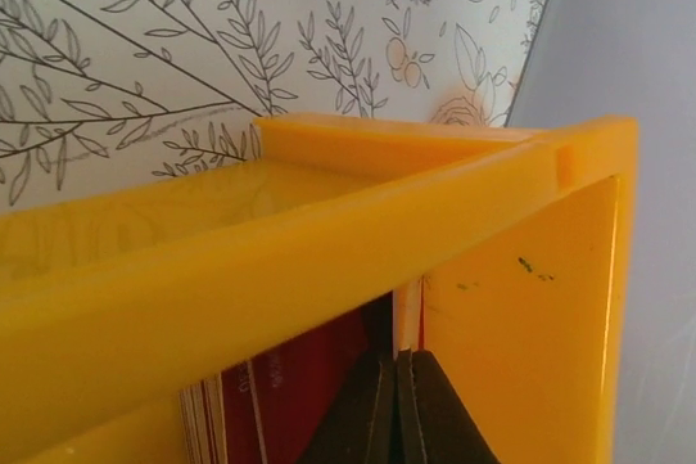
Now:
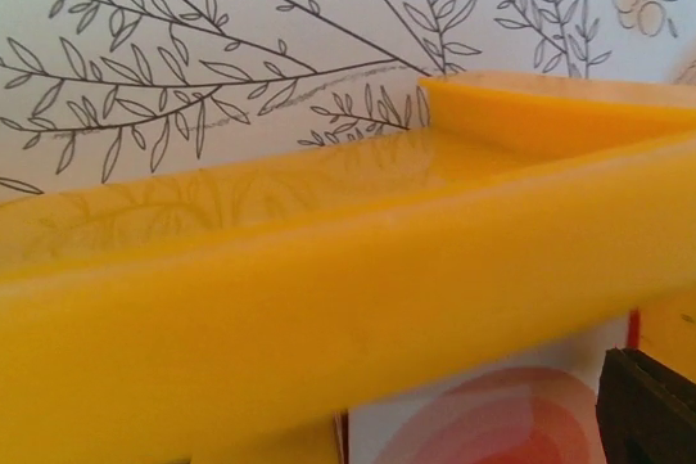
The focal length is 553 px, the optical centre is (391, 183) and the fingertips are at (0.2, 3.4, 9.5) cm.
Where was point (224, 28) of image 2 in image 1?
[85, 70]
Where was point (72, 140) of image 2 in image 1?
out of view
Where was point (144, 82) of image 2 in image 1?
[5, 118]
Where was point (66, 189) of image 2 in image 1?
out of view
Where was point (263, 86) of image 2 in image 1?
[121, 123]
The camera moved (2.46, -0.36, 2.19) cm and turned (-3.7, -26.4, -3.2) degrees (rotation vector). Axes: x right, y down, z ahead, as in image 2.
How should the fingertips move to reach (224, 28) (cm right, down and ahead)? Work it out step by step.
In image 1: (85, 70)
Lens distortion: small
Without the rotation = (85, 70) rotated by (3.7, 26.4, 3.2) degrees = (371, 40)
Parallax in x = 371 - 224 = 147 px
Pixels from centre = 371 - 391 = -20 px
Depth = (focal length * move right - pixels from centre * move ahead) / parallax = (553 * 2.46 - (-20) * 2.19) / 147 = (1360.38 - (-43.8)) / 147 = 1404.18 / 147 = 9.6 cm
Right of the camera = (x - centre x) * depth / focal length = (224 - 391) * 9.6 / 553 = -2.9 cm
Down from the camera = (y - centre y) * depth / focal length = (28 - 183) * 9.6 / 553 = -2.7 cm
Offset = (right, down, depth) - fingertips = (-2.9, -2.7, 9.6) - (0.2, 3.4, 9.5) = (-3.1, -6.1, 0.1) cm
Would closing now pinch that exact spot? no
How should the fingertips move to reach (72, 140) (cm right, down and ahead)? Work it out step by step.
In image 1: out of view, so can't triangulate
Depth ≈ 9.1 cm
Right of the camera = (x - centre x) * depth / focal length = (72 - 391) * 9.1 / 553 = -5.2 cm
Down from the camera = (y - centre y) * depth / focal length = (140 - 183) * 9.1 / 553 = -0.7 cm
Offset = (right, down, depth) - fingertips = (-5.2, -0.7, 9.1) - (0.2, 3.4, 9.5) = (-5.4, -4.1, -0.4) cm
Would closing now pinch that exact spot? no
